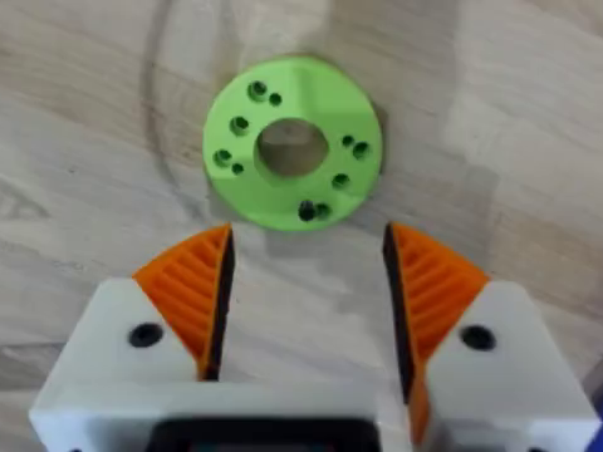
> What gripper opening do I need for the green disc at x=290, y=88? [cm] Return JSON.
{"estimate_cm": 8.9}
